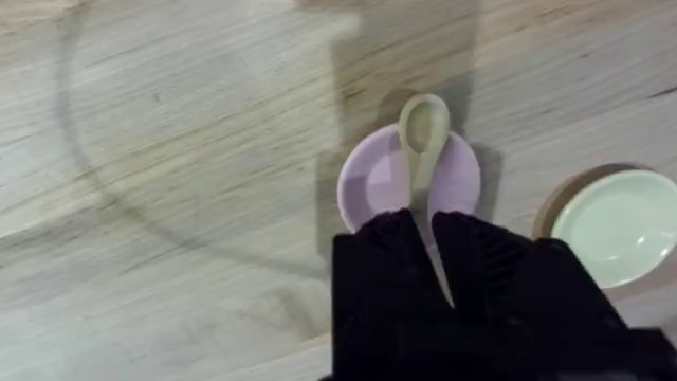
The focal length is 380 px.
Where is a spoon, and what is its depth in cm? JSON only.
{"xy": [424, 127], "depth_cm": 19.9}
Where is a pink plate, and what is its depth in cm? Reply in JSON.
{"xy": [372, 178], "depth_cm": 21.6}
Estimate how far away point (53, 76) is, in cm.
19.1
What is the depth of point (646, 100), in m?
0.210
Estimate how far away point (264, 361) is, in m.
0.271
